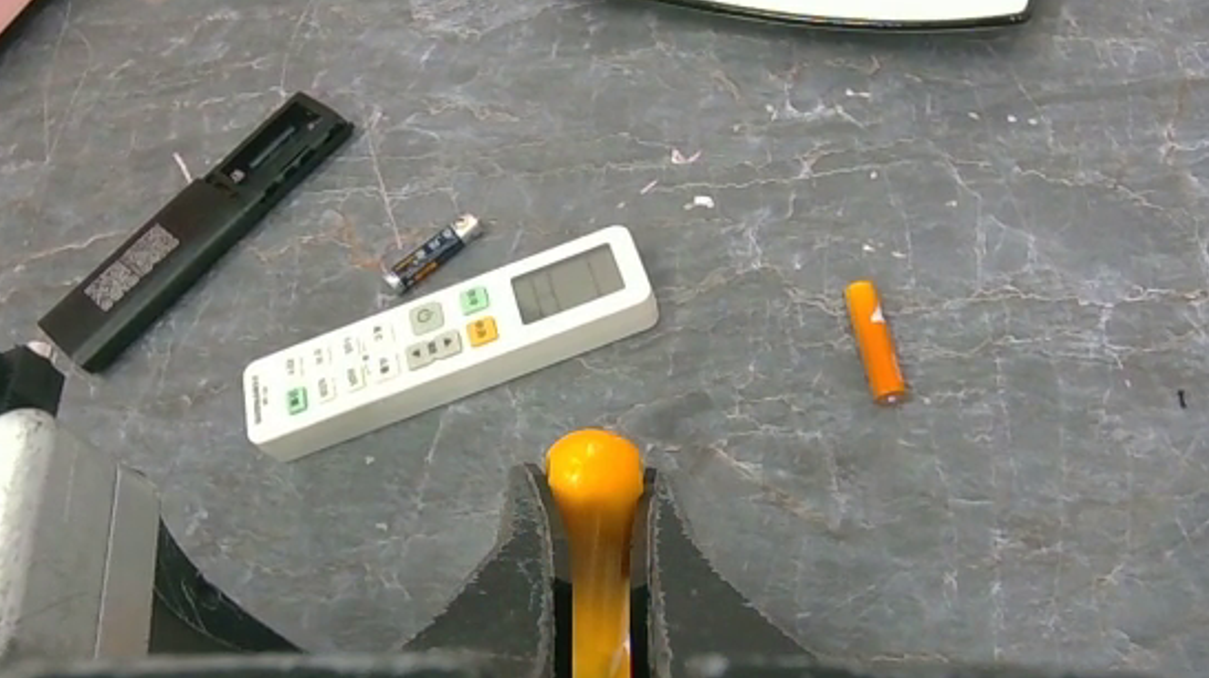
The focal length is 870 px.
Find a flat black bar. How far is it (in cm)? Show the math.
Position in the image: (197, 228)
Edge pixels: (63, 352), (327, 106)
Span in the image = √((327 - 63)² + (352 - 106)²) = 361 px
Physical span ≈ 14.8 cm
Depth = focal length · physical span / span in the image = 870 · 14.8 / 361 = 35.7 cm
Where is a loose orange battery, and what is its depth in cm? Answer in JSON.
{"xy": [876, 341], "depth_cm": 27.6}
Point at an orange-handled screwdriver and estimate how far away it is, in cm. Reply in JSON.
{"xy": [593, 544], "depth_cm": 13.2}
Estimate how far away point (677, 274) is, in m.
0.314
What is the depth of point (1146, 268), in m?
0.279
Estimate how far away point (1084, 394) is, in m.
0.264
